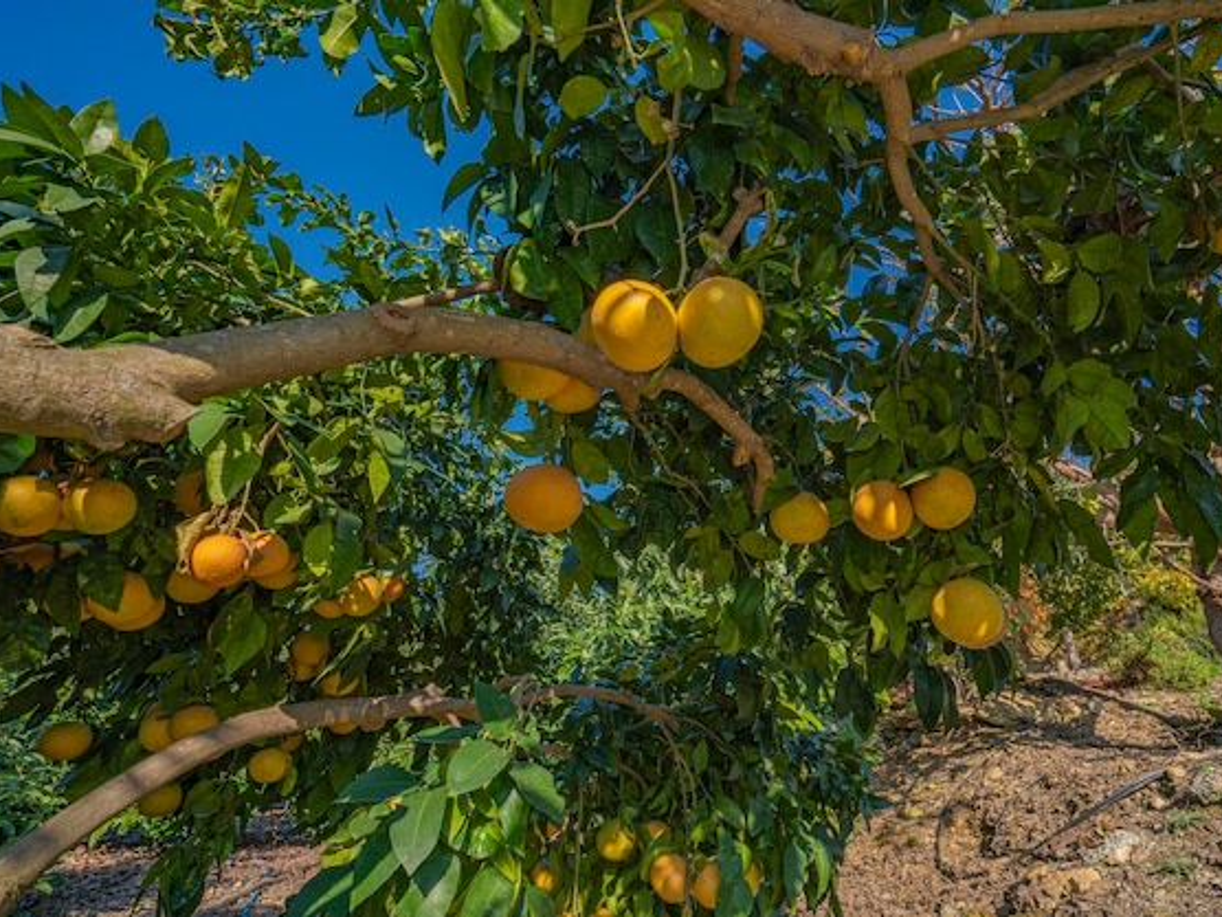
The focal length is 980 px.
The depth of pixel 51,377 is 778 mm.
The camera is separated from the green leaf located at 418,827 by 972 mm.
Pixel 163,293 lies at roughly 1329 mm from the camera.
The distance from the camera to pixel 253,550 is 1384 mm.
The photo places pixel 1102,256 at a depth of 1099 mm.
